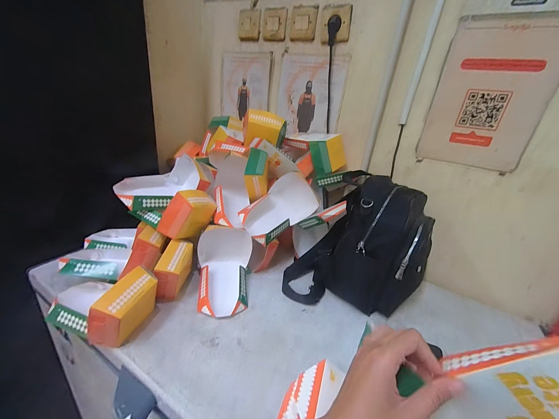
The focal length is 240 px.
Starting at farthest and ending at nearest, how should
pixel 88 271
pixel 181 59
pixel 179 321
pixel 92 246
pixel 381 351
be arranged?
pixel 181 59, pixel 92 246, pixel 88 271, pixel 179 321, pixel 381 351

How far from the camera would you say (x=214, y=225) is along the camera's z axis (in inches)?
22.77

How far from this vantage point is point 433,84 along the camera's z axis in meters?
0.582

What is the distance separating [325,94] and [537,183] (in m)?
0.549

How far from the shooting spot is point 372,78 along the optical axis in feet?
2.122

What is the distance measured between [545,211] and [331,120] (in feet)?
1.824

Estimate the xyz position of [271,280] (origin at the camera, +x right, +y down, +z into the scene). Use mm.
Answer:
(-20, 184, 629)

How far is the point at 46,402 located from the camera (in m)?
0.772

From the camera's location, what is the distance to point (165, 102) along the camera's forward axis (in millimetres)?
802

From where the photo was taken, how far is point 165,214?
20.28 inches

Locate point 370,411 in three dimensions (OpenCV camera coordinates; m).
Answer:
(0.072, 0.160, 0.193)

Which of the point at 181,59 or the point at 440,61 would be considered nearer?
the point at 440,61

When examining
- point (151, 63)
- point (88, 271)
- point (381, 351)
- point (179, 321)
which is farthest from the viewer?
point (151, 63)

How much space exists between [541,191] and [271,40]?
2.608ft

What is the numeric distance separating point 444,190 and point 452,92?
238mm

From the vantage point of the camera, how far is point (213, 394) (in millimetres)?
380

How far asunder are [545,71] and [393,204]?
0.397 meters

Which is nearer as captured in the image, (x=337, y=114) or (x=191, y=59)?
(x=337, y=114)

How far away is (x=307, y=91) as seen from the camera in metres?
0.742

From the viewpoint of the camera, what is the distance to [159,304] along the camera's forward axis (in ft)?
1.701

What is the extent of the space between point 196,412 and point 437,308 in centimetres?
58.6

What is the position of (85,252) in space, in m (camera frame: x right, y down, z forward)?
(-0.458, 0.101, 0.575)

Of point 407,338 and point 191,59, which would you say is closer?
point 407,338
